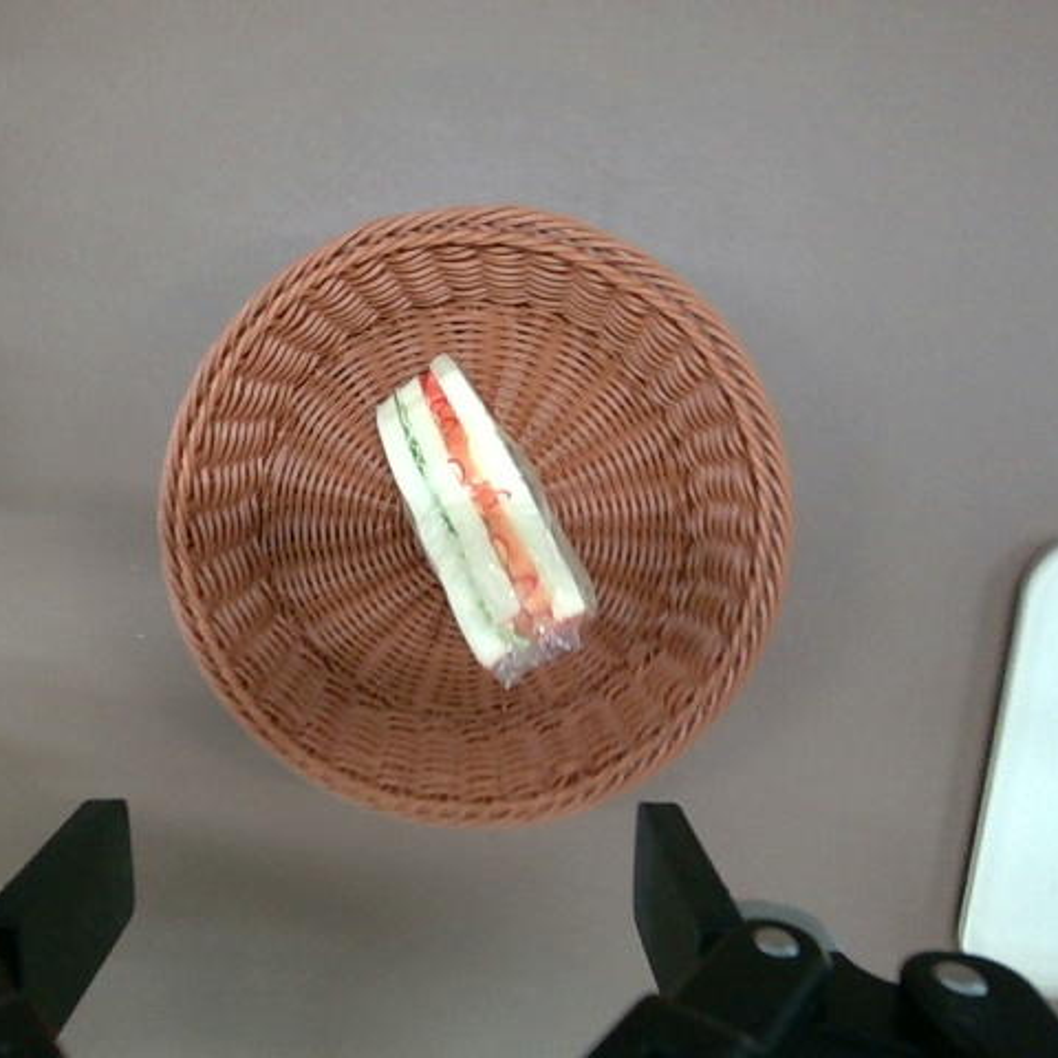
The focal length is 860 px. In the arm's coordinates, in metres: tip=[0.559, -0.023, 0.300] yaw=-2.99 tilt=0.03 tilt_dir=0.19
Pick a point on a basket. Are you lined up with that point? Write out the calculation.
Basket: pixel (272, 662)
Going straight down, the gripper lands at: (436, 592)
Offset right in the image ~ -0.088 m
Offset up in the image ~ -0.054 m
Image right, in the arm's axes = (cos(yaw), sin(yaw)) = (cos(-2.99), sin(-2.99)) = (-0.989, -0.151)
Image up, in the arm's axes = (-sin(yaw), cos(yaw)) = (0.151, -0.989)
Move = offset right * image right + offset up * image up = -0.088 * (-0.989, -0.151) + (-0.054) * (0.151, -0.989) = (0.079, 0.067) m
Goal = tip + move = (0.559, -0.023) + (0.079, 0.067) = (0.638, 0.044) m
Length of the move = sqrt(0.079**2 + 0.067**2) = 0.104 m
Lined up (within 0.02 m)? 0.104 >= 0.02, so no
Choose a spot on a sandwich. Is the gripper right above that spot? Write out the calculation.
Sandwich: pixel (481, 519)
Going straight down, the gripper lands at: (436, 592)
Offset right in the image ~ 0.019 m
Offset up in the image ~ 0.029 m
Image right, in the arm's axes = (cos(yaw), sin(yaw)) = (cos(-2.99), sin(-2.99)) = (-0.989, -0.151)
Image up, in the arm's axes = (-sin(yaw), cos(yaw)) = (0.151, -0.989)
Move = offset right * image right + offset up * image up = 0.019 * (-0.989, -0.151) + 0.029 * (0.151, -0.989) = (-0.014, -0.032) m
Goal = tip + move = (0.559, -0.023) + (-0.014, -0.032) = (0.545, -0.055) m
Length of the move = sqrt((-0.014)**2 + (-0.032)**2) = 0.035 m
Lined up (within 0.02 m)? 0.035 >= 0.02, so no
